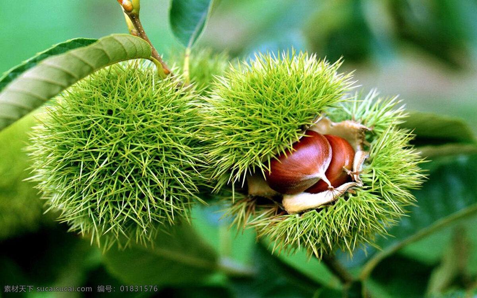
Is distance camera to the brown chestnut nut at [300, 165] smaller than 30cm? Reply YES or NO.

YES

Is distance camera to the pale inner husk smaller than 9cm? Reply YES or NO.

NO

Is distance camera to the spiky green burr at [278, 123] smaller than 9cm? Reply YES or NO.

NO

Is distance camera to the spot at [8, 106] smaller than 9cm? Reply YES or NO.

NO

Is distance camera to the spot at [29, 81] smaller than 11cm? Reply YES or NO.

NO

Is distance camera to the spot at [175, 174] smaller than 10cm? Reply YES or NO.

NO

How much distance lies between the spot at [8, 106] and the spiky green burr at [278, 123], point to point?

Estimated: 8.8cm.

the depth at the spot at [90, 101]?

Approximately 21.7cm.

